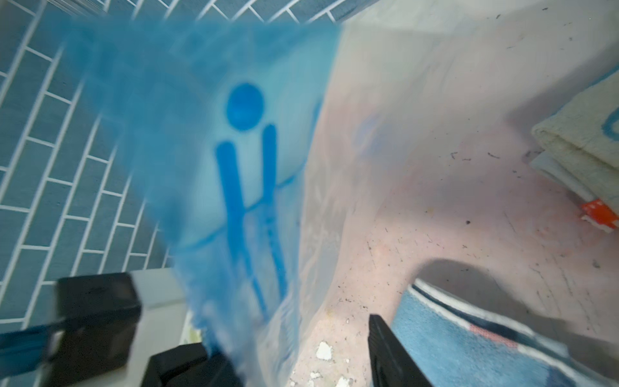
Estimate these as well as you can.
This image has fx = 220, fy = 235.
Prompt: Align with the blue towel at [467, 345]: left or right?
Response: The blue towel at [467, 345]? right.

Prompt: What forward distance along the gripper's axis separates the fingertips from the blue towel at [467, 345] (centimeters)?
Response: About 3.2 cm along the axis.

